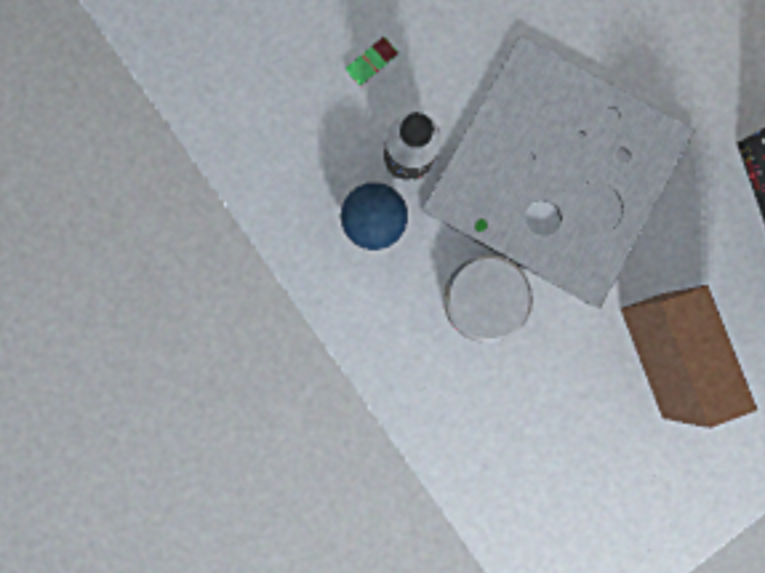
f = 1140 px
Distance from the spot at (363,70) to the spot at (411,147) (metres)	0.17
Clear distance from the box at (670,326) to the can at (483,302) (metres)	0.09
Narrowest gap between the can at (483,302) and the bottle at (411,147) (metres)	0.10
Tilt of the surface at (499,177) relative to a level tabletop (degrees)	0
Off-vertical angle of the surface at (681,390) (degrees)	0
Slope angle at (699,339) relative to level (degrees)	0
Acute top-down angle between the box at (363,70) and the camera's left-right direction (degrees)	41
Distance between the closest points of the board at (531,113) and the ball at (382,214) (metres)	0.02
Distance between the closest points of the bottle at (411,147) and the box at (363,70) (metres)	0.06
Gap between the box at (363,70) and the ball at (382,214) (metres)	0.11
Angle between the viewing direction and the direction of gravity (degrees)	4
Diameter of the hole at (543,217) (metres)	0.04
